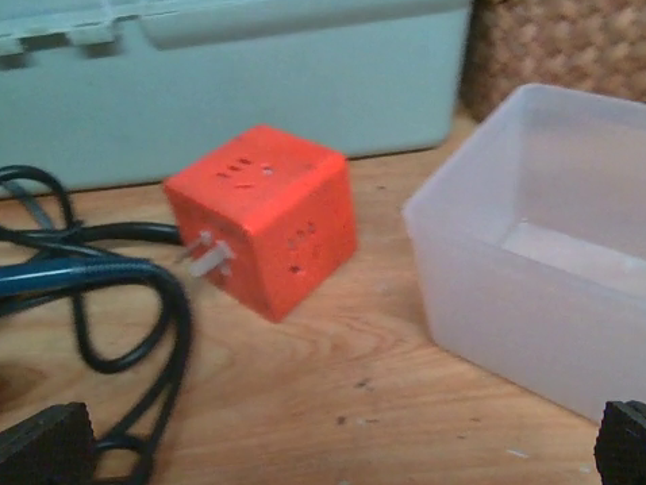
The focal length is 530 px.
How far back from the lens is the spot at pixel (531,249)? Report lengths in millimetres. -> 250 millimetres
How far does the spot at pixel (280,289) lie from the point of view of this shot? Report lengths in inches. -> 9.1 inches
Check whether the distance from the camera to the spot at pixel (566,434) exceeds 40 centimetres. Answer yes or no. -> No
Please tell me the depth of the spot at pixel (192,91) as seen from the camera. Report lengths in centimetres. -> 28.4 centimetres
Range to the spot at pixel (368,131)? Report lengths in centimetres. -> 30.9 centimetres
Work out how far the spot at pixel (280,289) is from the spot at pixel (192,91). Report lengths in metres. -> 0.125 metres
